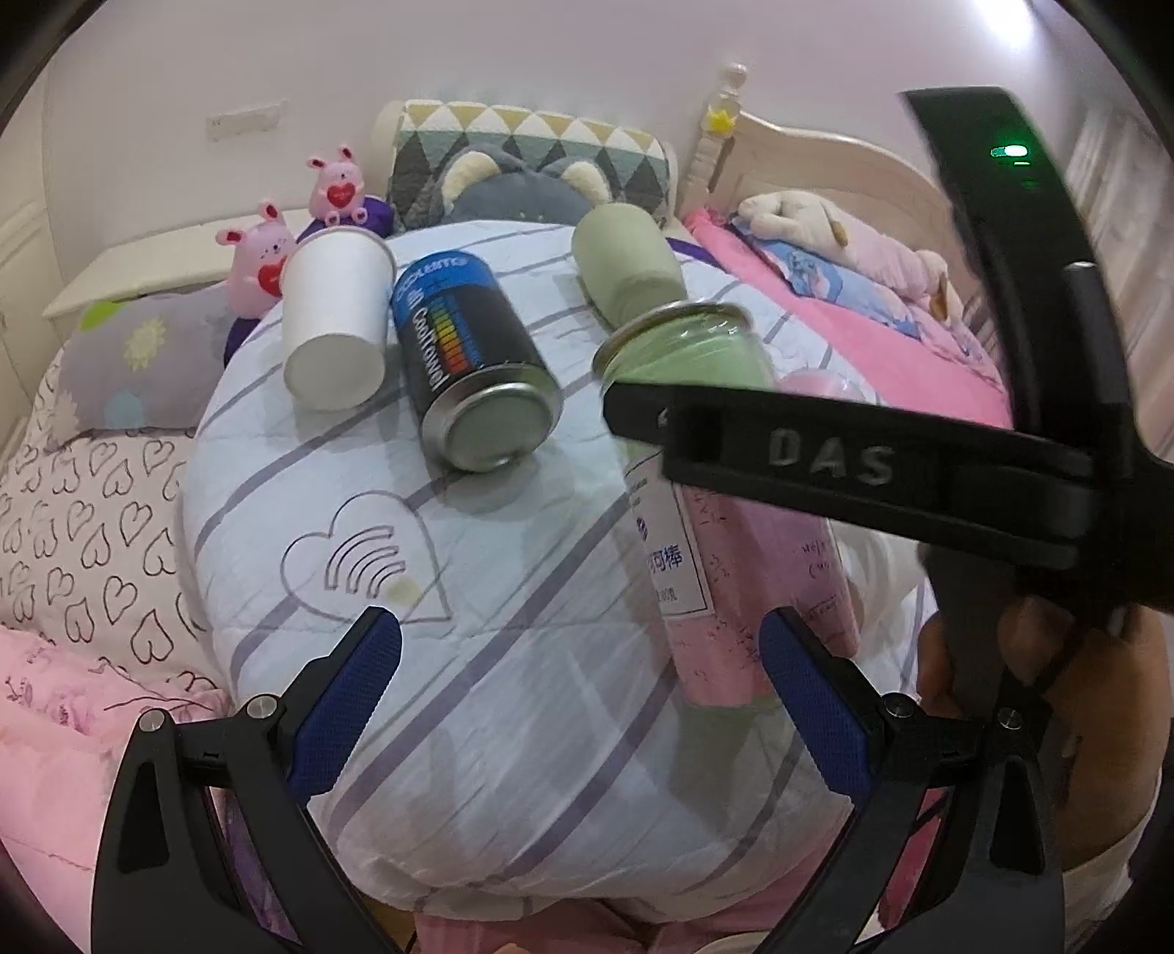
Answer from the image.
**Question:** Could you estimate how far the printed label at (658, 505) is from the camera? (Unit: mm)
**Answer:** 142mm.

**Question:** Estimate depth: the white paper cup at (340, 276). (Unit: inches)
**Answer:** 7.4in.

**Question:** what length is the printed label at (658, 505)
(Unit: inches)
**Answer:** 2.1in.

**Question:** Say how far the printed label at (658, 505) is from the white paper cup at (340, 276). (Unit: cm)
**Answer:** 18.8cm.

